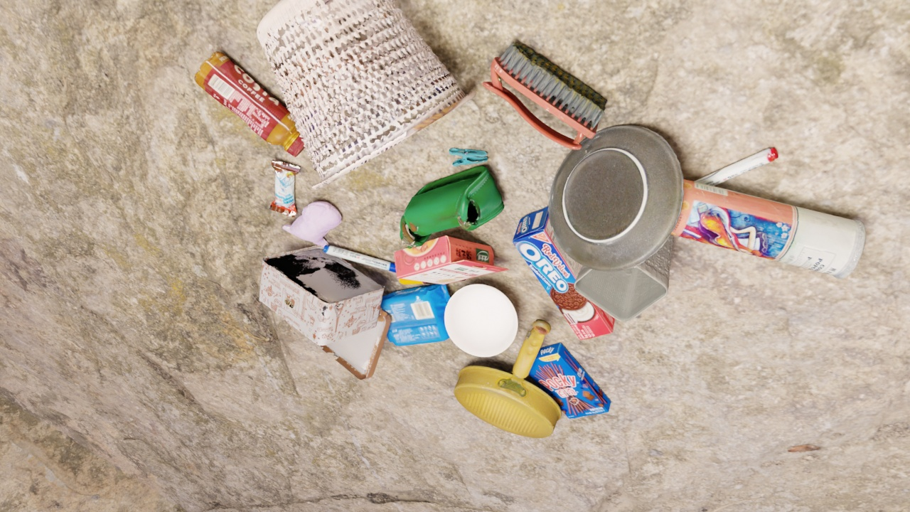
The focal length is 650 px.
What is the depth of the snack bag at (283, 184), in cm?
105.6
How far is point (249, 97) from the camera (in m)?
0.912
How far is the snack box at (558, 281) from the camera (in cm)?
94.1
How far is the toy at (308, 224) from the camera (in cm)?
107.4
